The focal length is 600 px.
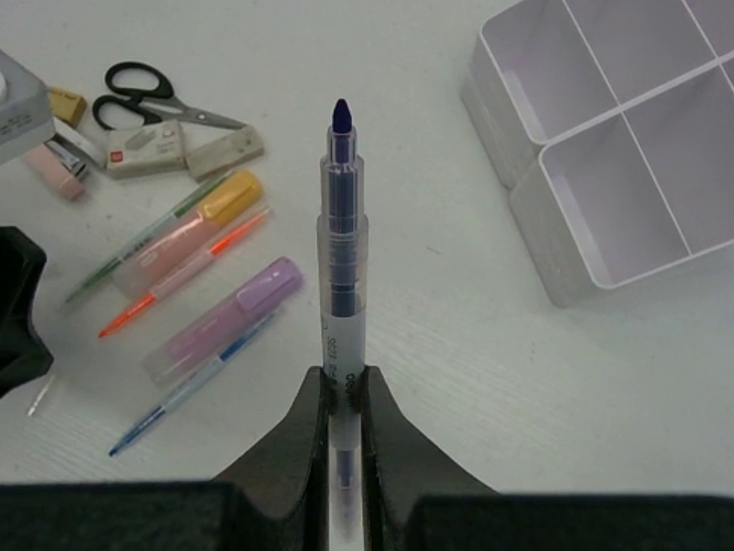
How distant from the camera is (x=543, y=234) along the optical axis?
39.0 cm

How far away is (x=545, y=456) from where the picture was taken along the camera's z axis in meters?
0.39

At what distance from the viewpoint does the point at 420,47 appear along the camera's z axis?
0.47 m

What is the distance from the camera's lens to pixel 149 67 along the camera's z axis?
445mm

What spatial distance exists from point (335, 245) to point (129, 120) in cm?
37.9

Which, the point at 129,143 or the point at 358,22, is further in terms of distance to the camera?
the point at 358,22

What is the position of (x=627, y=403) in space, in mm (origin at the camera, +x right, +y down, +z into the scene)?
(175, 86, 400)

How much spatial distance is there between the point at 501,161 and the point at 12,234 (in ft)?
1.01

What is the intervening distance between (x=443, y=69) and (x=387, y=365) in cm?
23.0

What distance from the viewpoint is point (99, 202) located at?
420 millimetres

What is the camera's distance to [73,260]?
40.8 cm

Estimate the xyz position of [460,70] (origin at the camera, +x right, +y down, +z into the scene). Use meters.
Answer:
(0.071, -0.156, 0.461)

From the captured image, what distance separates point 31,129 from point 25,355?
0.12 m

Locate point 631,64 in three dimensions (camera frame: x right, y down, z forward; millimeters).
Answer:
(176, -140, 403)

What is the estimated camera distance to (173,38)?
45.7cm

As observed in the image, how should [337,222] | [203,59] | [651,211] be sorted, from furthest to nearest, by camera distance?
[203,59] > [651,211] > [337,222]

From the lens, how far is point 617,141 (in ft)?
1.18

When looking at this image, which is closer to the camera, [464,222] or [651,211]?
[651,211]

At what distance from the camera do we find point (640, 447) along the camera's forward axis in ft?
1.29

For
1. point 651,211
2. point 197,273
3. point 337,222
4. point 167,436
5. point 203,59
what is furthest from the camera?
point 203,59

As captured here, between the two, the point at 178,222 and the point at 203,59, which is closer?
the point at 178,222

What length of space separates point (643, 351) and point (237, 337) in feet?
0.91

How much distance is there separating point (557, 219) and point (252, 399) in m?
0.22
